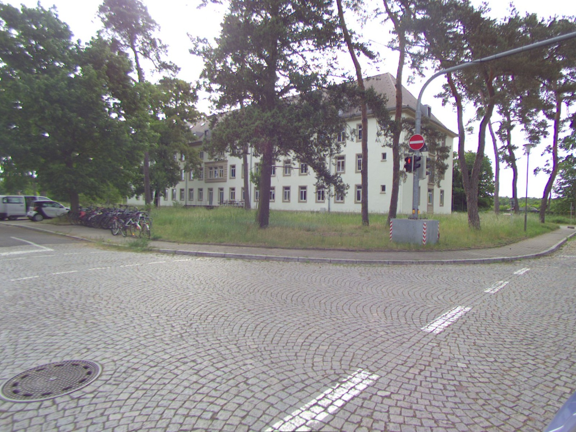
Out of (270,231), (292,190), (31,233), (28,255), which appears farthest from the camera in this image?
(292,190)

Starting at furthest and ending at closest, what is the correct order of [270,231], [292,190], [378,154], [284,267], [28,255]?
1. [292,190]
2. [378,154]
3. [270,231]
4. [28,255]
5. [284,267]

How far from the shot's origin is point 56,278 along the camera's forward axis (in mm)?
7323

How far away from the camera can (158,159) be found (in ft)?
178

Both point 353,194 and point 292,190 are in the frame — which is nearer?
point 353,194

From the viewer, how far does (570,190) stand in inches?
2938

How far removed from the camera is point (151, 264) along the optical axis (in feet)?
29.4

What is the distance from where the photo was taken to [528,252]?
1260 cm

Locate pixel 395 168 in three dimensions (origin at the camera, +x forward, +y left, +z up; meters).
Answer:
(20.38, -6.23, 2.65)

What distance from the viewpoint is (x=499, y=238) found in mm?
16114

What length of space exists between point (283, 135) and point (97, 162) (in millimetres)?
16295

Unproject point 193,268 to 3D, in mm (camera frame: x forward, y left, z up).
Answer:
(8537, 2222, -1184)

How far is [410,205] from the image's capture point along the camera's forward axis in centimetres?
3936

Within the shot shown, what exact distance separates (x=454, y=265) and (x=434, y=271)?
174cm

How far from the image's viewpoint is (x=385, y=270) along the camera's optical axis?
8.61 metres

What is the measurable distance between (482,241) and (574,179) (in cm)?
8091

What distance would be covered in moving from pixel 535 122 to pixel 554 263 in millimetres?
36453

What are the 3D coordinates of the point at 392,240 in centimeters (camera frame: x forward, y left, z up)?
(1340, -396, -88)

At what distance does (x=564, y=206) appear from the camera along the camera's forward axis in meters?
76.3

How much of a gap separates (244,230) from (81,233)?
8788mm

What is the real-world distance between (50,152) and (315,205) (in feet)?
98.0

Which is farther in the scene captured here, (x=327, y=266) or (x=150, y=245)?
(x=150, y=245)

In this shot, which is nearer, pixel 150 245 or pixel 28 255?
pixel 28 255
